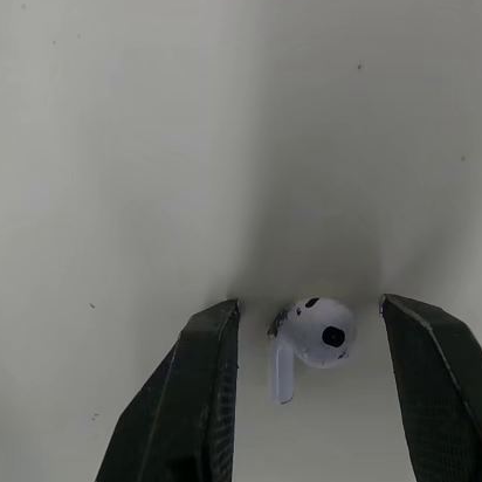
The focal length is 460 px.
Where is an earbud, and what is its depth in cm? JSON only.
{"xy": [314, 329], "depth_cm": 9.7}
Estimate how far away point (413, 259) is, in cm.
10.4
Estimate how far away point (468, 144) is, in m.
0.094
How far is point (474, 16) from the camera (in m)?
0.084
